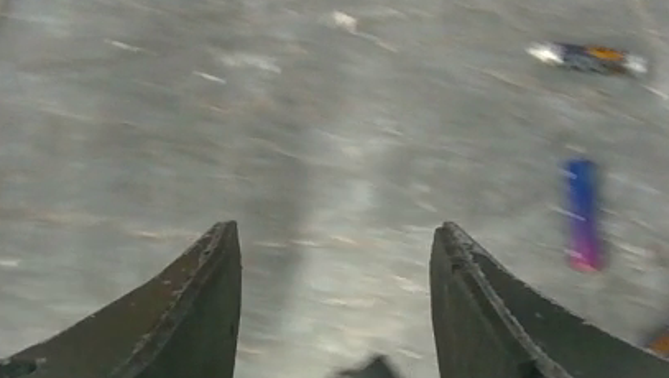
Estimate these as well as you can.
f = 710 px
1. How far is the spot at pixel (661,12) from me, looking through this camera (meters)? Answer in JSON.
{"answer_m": 0.282}
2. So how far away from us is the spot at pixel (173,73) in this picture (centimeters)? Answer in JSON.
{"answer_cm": 36.5}
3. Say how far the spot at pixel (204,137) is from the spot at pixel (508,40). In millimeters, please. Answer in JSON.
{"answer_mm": 152}
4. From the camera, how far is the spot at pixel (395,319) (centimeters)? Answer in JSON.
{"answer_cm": 30.0}
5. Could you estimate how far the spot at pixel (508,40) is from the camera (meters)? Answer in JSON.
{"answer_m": 0.303}
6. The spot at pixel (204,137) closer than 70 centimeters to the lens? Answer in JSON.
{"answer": true}
